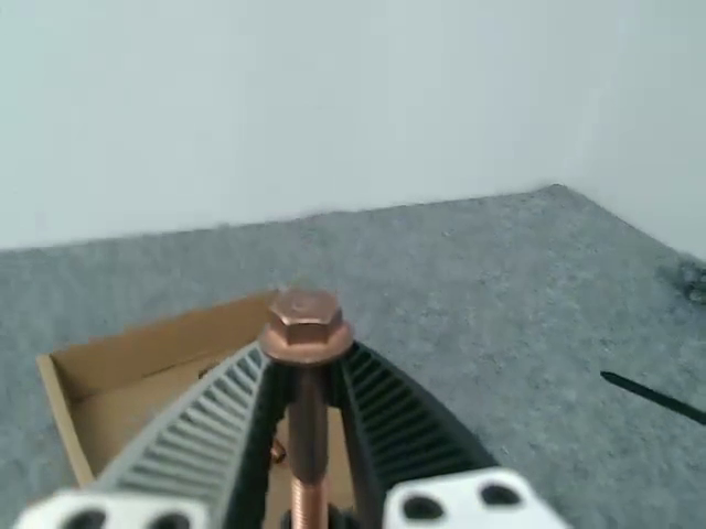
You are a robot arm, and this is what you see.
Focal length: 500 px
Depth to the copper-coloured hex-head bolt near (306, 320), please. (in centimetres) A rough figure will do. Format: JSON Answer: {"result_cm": 11}
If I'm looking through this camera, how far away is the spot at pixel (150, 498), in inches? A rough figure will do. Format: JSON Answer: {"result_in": 3}
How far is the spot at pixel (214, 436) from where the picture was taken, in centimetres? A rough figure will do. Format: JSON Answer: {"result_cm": 9}
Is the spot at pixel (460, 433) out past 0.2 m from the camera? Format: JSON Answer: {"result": false}
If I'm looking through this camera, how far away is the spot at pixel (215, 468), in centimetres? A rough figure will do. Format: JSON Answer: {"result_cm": 8}
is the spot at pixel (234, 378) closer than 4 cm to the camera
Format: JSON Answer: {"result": false}
